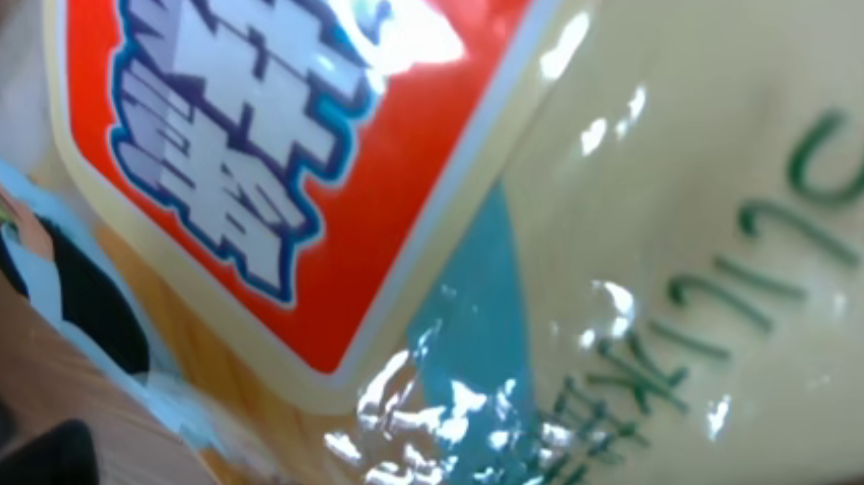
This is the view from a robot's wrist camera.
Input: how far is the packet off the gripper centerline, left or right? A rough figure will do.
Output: The off-center distance of the packet from the gripper centerline is 1 cm to the right.
